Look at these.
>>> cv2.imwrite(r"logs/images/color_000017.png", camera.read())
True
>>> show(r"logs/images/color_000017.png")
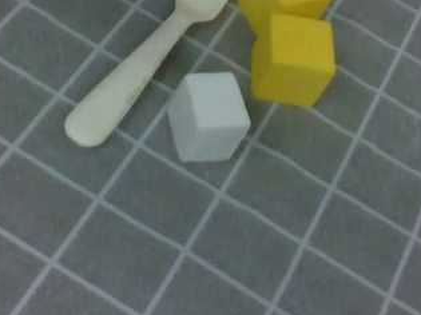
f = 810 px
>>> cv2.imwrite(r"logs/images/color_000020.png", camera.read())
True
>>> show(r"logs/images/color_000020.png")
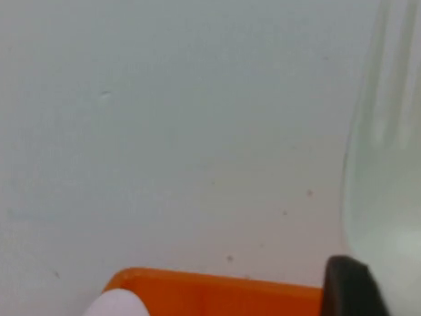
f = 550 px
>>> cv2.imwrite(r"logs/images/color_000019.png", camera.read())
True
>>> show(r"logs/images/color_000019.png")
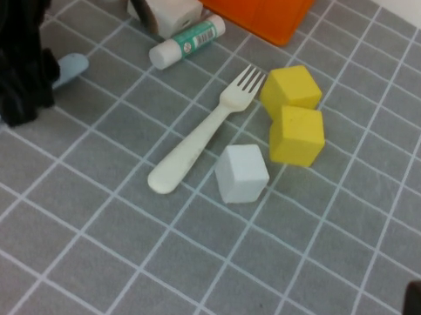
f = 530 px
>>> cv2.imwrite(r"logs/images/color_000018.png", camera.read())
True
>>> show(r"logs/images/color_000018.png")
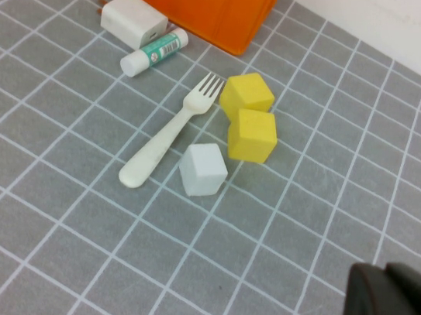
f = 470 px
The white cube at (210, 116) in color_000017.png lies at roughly 37.9 centimeters from the camera.
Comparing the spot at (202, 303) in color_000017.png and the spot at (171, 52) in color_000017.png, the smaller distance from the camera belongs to the spot at (202, 303) in color_000017.png.
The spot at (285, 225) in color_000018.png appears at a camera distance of 41.2 centimeters.
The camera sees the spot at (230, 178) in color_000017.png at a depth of 40.8 centimeters.
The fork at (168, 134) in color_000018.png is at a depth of 41.9 centimeters.
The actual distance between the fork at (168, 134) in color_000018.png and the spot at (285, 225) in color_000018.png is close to 13.1 centimeters.
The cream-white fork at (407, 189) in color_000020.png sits 25.5 centimeters from the camera.
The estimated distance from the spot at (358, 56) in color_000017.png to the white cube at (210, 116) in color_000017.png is 13.8 centimeters.
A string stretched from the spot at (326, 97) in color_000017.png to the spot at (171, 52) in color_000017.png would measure 9.1 centimeters.
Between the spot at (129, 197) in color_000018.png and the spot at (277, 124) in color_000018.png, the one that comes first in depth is the spot at (129, 197) in color_000018.png.
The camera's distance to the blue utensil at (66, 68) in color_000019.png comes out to 44.3 centimeters.
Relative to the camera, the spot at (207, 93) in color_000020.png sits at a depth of 26.9 centimeters.
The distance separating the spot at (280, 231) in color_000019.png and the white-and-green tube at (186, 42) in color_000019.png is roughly 18.9 centimeters.
